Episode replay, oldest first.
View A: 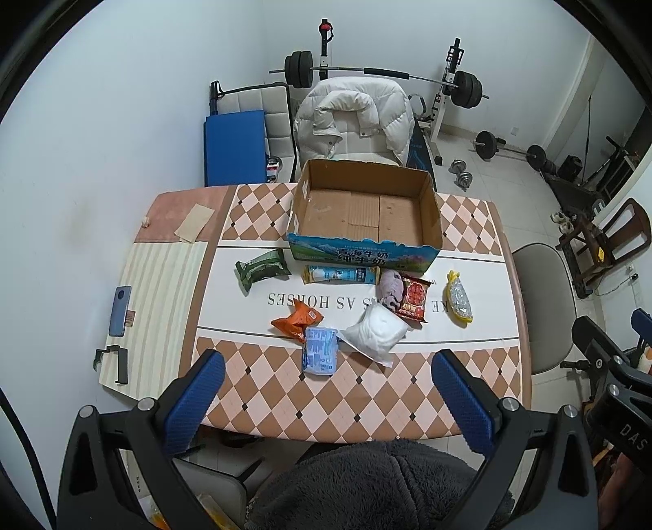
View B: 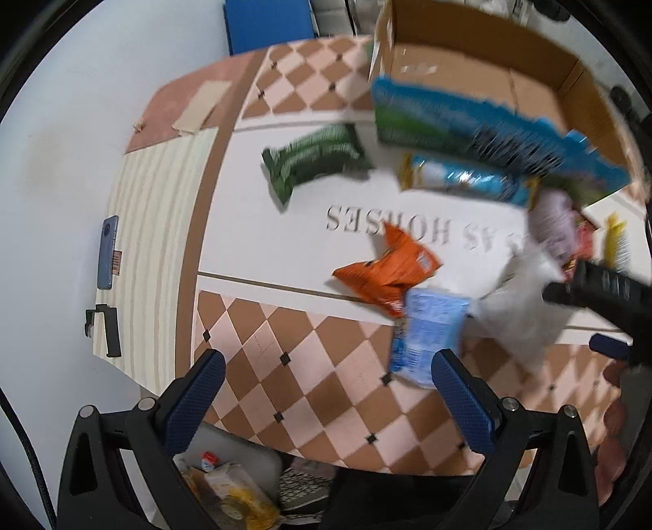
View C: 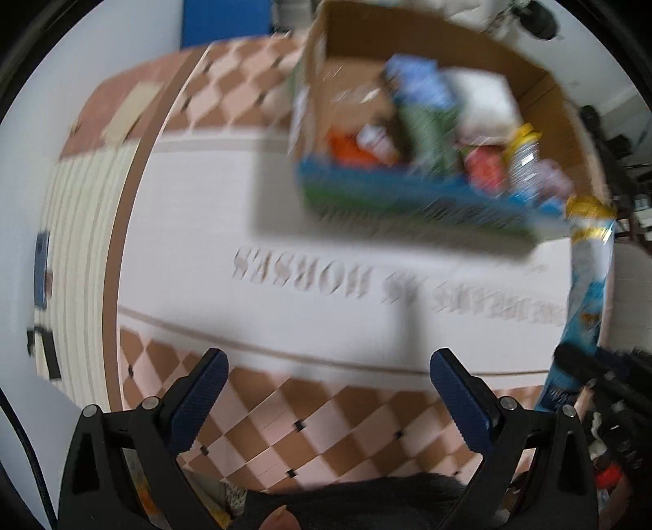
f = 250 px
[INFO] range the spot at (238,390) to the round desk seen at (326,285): 0.16 metres
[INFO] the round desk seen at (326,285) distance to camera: 0.26 metres
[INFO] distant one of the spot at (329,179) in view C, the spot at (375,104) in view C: the spot at (375,104) in view C
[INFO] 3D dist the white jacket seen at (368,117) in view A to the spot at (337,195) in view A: 0.64 metres
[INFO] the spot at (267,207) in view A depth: 0.67 metres
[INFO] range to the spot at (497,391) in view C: 0.26 metres
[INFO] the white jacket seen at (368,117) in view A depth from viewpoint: 1.00 metres
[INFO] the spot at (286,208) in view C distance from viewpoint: 0.26 metres
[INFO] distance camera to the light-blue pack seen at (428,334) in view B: 0.22 metres
